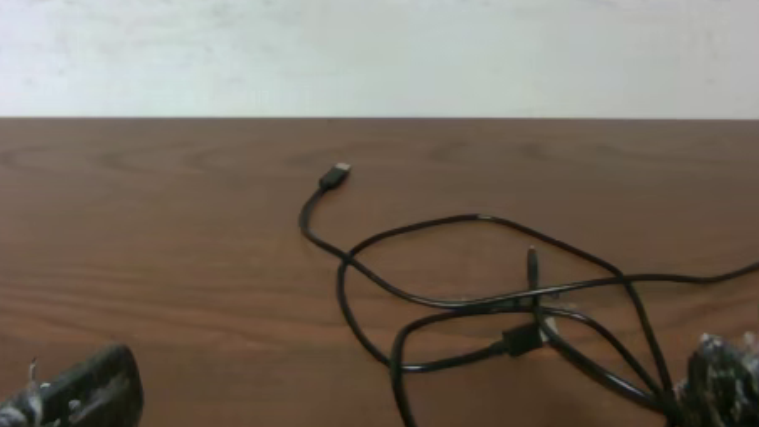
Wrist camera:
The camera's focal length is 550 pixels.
lateral correction for the wood grain @ (74, 234):
Left.
the wood grain @ (74, 234) observed depth:
43.0 cm.
